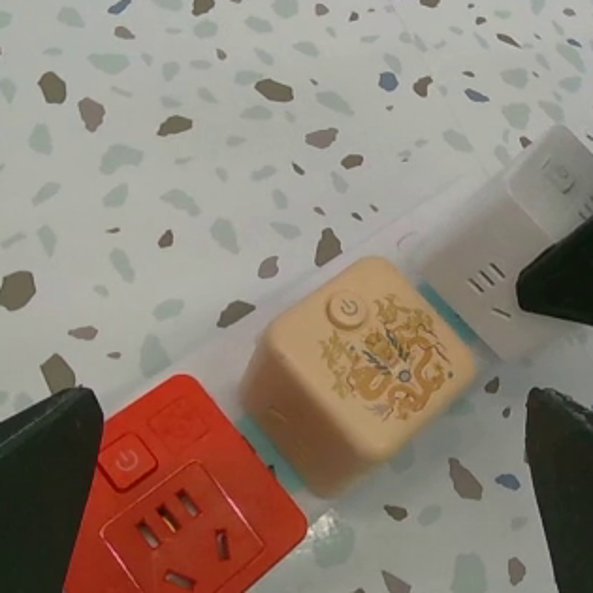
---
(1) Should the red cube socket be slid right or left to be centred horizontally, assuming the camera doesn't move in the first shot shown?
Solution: right
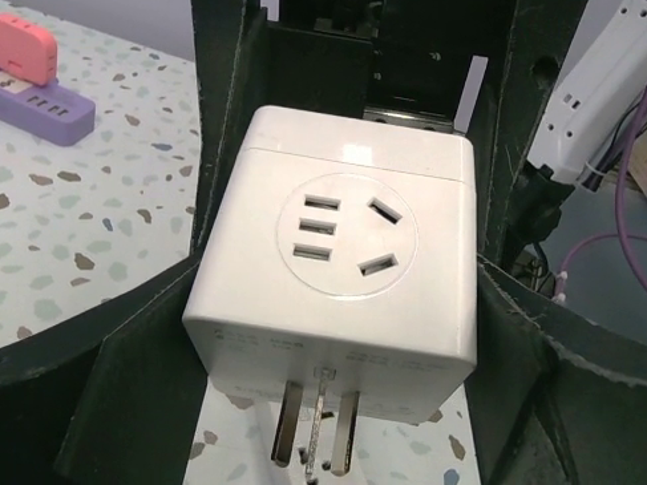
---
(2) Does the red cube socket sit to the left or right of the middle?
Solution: left
